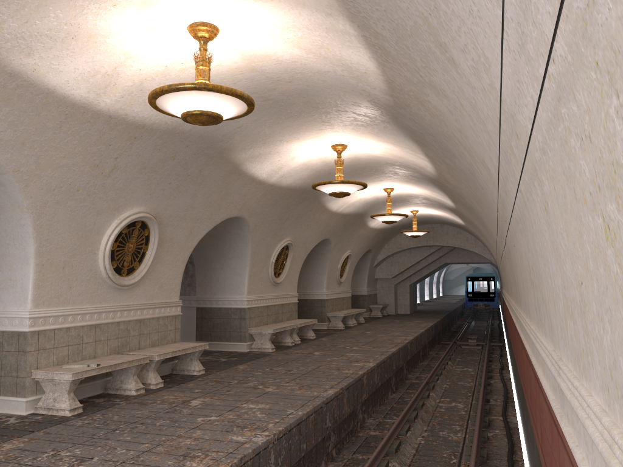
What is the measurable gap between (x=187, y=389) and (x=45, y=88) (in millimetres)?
4539

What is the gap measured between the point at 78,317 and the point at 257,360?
420 cm

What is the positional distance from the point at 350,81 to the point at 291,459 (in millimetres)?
4249

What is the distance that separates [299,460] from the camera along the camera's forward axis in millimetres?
6597

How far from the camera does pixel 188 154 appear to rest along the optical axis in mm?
7978

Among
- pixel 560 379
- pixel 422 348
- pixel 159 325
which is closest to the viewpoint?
pixel 560 379

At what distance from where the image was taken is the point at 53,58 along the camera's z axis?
509 cm

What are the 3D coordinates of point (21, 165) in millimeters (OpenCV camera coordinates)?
(-3141, -735, 5845)

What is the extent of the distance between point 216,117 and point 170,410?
3.66m

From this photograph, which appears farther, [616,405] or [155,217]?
[155,217]

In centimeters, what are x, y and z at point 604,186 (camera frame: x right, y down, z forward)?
(53, -8, 97)

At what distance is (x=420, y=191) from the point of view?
46.6 feet

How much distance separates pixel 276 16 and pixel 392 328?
14.2 meters

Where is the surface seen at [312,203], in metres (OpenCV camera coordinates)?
(0.02, -0.74, 13.24)

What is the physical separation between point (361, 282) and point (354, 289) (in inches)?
17.2

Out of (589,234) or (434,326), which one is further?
(434,326)

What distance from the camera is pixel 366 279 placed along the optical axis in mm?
23496

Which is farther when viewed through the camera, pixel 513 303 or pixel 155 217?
pixel 155 217

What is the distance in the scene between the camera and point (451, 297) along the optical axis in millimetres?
50222

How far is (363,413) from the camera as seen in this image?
32.0 ft

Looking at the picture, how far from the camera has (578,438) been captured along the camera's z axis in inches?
69.5

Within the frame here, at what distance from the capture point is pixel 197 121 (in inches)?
201

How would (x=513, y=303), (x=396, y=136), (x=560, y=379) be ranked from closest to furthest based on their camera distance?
1. (x=560, y=379)
2. (x=513, y=303)
3. (x=396, y=136)
